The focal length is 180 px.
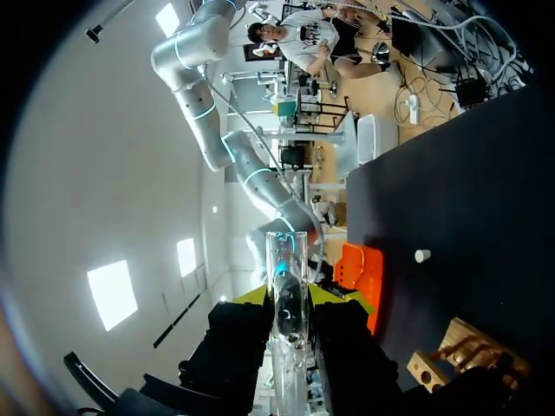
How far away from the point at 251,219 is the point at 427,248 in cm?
521.2

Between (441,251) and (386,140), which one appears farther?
(386,140)

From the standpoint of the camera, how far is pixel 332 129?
2.97m

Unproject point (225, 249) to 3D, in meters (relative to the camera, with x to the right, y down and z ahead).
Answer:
(-1.787, 0.947, 5.178)

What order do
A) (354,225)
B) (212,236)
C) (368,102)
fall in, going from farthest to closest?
1. (212,236)
2. (368,102)
3. (354,225)

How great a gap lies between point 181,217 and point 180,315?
1.68 metres

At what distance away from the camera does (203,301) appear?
10.853 ft

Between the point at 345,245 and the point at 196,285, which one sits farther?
the point at 196,285

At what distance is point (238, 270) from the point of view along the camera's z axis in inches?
208.21

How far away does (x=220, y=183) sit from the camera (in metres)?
4.92

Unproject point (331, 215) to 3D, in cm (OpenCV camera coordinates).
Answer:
(57.9, -2.2, 232.1)

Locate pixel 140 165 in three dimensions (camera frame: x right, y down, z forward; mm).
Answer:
(-1793, -627, 1662)

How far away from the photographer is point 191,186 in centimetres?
324.8

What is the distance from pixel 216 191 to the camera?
4.54 metres

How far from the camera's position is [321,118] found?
3.50m

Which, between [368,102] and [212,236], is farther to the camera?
[212,236]

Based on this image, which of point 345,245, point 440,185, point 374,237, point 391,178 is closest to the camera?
point 440,185

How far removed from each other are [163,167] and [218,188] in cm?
243.6

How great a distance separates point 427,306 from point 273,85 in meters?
5.92

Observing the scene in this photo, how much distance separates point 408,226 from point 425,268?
0.308 ft

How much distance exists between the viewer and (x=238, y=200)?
5303mm

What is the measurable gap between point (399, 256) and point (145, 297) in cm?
246.5

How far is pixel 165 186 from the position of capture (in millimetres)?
2305
